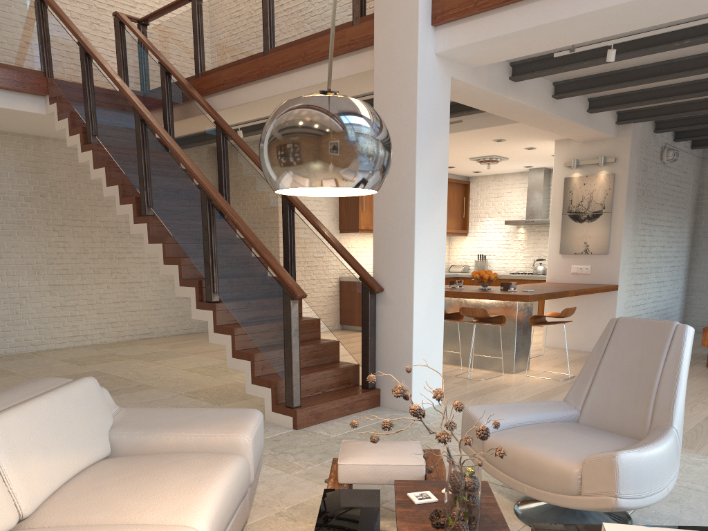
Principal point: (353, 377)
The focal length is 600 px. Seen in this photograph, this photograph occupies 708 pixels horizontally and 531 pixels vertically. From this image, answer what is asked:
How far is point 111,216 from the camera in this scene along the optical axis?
8893mm

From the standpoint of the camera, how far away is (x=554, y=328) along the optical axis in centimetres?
855

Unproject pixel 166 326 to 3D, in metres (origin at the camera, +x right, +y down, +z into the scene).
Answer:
(-3.05, -0.83, 9.80)

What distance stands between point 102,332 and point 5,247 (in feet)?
5.65

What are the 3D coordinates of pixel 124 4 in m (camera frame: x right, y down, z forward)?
(-3.28, -5.34, 8.61)

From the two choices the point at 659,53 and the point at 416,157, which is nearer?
the point at 416,157

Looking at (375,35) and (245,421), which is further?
(375,35)

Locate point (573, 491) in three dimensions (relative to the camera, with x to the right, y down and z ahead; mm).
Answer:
(975, 507, 2676)

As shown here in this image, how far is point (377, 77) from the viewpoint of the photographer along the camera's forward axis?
4.85 meters

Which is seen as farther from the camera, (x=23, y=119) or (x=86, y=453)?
(x=23, y=119)

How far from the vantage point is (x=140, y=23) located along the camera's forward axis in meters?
7.37

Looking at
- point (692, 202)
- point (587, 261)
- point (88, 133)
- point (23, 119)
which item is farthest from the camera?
point (692, 202)

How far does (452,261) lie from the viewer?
499 inches

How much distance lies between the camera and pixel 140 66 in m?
7.03

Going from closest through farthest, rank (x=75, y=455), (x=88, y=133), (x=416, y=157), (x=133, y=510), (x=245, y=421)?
(x=133, y=510) < (x=75, y=455) < (x=245, y=421) < (x=416, y=157) < (x=88, y=133)

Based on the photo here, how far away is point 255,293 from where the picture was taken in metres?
4.82

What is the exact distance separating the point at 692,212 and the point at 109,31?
9363mm

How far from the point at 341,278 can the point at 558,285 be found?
11.6 feet

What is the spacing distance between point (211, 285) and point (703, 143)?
8.24m

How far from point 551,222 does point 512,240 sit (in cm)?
341

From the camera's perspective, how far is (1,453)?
2189 millimetres

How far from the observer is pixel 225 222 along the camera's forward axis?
4.95 metres

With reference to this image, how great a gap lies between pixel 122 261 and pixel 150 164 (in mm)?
3896
